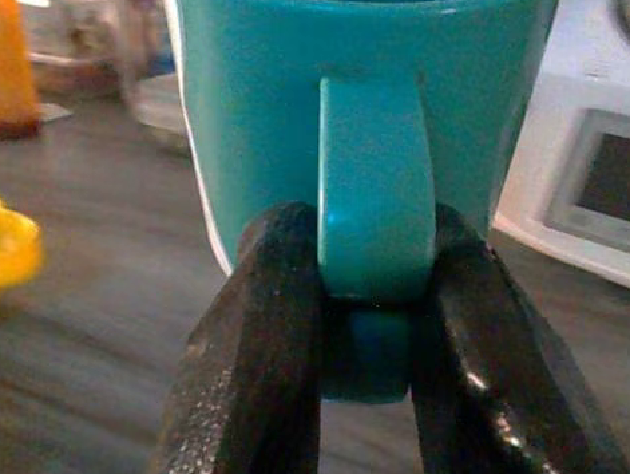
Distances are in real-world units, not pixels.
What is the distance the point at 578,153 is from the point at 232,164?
0.907 ft

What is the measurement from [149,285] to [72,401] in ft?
0.28

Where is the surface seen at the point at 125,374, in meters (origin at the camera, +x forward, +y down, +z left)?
(0.246, 0.060, 0.084)

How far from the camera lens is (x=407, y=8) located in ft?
0.25

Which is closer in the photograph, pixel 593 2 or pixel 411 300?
pixel 411 300

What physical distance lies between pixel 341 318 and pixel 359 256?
0.01 meters

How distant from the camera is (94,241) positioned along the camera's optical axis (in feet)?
1.12

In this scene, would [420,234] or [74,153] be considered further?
[74,153]

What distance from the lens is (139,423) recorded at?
0.22 metres

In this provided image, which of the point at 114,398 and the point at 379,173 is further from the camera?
the point at 114,398

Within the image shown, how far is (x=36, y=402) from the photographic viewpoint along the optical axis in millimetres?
230

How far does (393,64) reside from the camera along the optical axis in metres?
0.08

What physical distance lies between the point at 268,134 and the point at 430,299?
0.04 metres

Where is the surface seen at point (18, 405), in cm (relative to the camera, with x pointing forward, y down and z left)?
(22.8, 6.8, 12.2)

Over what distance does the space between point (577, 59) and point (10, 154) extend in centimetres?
44.8

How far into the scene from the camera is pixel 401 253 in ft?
0.22

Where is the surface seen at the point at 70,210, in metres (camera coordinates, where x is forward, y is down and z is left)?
(0.377, -0.019, 0.170)

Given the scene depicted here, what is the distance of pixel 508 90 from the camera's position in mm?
96

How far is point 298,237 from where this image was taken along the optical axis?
0.08 metres

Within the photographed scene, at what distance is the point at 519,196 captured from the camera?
325 mm

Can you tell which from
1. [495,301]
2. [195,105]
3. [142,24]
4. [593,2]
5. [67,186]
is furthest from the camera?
[142,24]

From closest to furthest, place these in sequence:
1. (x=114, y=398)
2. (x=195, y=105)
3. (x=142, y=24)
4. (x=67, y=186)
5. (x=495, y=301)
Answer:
(x=495, y=301)
(x=195, y=105)
(x=114, y=398)
(x=67, y=186)
(x=142, y=24)
